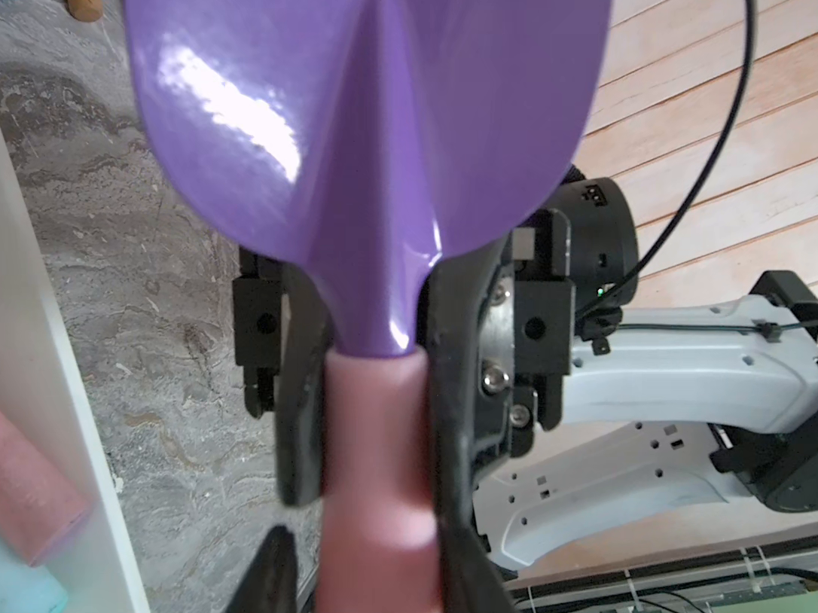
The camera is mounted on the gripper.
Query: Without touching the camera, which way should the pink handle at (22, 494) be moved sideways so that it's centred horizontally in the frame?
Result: right
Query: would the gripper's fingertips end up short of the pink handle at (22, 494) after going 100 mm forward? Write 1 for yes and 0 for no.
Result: 0
